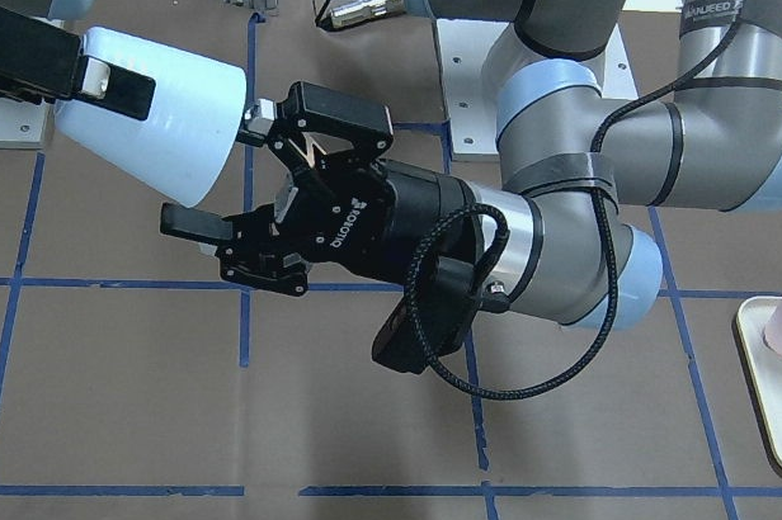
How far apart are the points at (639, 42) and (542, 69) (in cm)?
66.6
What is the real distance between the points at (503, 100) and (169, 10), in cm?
67.4
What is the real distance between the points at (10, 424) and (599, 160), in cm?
59.9
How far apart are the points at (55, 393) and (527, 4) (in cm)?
65.3
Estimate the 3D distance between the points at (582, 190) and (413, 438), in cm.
36.6
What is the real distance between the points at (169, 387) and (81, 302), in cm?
14.1
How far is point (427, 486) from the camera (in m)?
0.864
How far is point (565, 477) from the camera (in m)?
0.875
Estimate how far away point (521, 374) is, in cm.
93.5
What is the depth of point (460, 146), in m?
1.082
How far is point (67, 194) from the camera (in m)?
1.026
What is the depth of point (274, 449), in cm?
87.2
